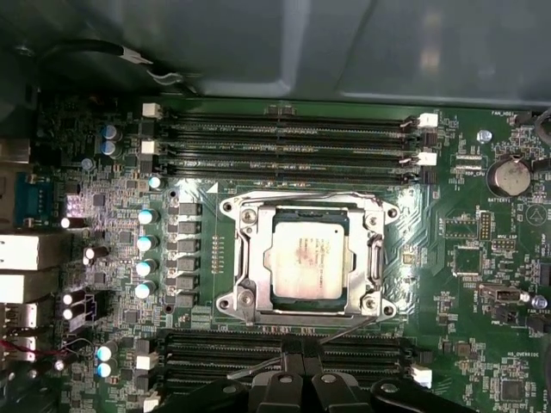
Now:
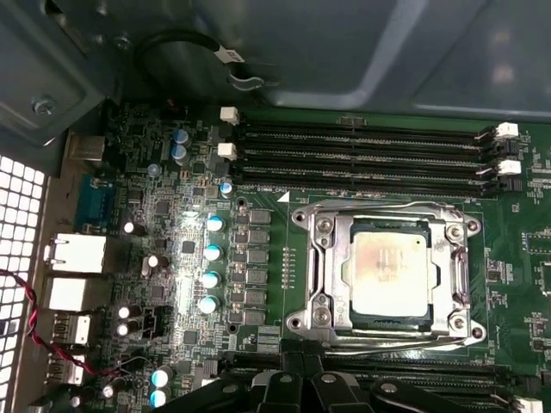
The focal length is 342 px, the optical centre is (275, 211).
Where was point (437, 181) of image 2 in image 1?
[361, 170]
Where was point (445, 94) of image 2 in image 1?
[366, 84]
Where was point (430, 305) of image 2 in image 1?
[344, 288]
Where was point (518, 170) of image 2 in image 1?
[433, 162]
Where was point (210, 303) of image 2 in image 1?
[144, 288]
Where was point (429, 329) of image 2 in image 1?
[342, 309]
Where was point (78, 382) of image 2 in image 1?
[32, 359]
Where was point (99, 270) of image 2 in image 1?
[35, 267]
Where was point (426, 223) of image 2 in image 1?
[346, 212]
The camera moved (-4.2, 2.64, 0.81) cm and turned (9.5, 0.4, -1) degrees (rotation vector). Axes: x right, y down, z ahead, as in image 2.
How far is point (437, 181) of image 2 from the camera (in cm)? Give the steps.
Same point in image 1: (361, 170)
Lens distortion: small
Without the rotation = (361, 170) rotated by (-9.5, -0.4, 1) degrees = (358, 228)
Parallax in x = 358 - 437 = -79 px
Pixels from centre = 358 - 275 = 83 px
Depth = (focal length * move right - pixels from centre * move ahead) / parallax = (342 * (-4.2) - 83 * 0.81) / (-79) = (-1436.4 - 67.23) / (-79) = -1503.63 / (-79) = 19.0 cm
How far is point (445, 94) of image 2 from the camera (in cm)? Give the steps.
Same point in image 1: (366, 84)
Lens distortion: small
Without the rotation = (366, 84) rotated by (-9.5, -0.4, 1) degrees = (361, 147)
Parallax in x = 361 - 445 = -84 px
Pixels from centre = 361 - 275 = 86 px
Depth = (focal length * move right - pixels from centre * move ahead) / parallax = (342 * (-4.2) - 86 * 0.81) / (-84) = (-1436.4 - 69.66) / (-84) = -1506.06 / (-84) = 17.9 cm
